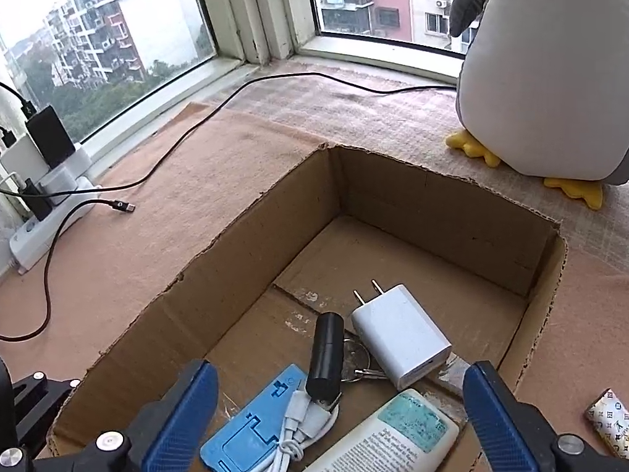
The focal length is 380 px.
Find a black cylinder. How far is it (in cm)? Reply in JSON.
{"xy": [327, 359], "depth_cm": 18.5}
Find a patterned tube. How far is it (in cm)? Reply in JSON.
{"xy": [619, 424], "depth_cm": 15.7}
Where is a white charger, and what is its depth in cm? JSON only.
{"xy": [403, 335], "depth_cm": 19.2}
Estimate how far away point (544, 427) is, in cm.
7.5
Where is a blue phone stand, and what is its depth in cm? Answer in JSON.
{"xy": [251, 427], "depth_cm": 18.9}
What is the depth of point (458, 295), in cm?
23.1
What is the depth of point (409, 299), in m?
0.204
